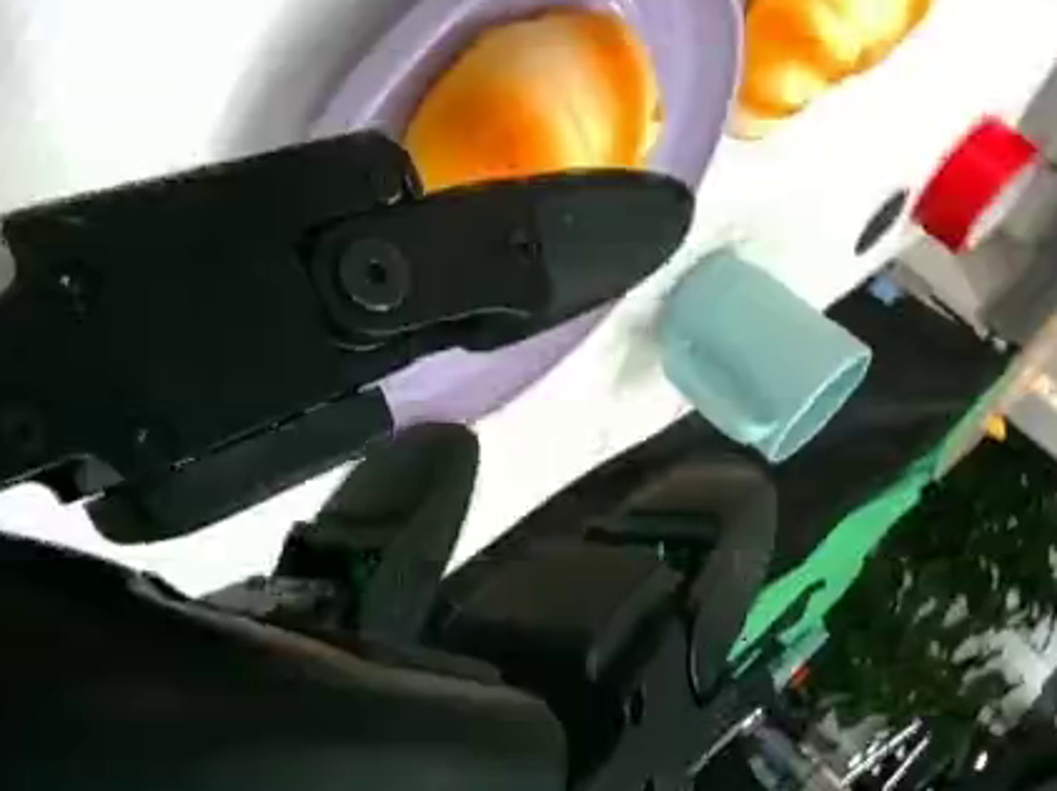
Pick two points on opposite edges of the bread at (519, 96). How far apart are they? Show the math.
Real size ≈ 7.0 cm
Edges: (416, 107), (652, 83)
Size in pixels = √((652 − 416)² + (107 − 83)²) = 237 px
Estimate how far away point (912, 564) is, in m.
4.157
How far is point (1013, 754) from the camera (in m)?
4.489
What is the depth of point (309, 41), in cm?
23.3
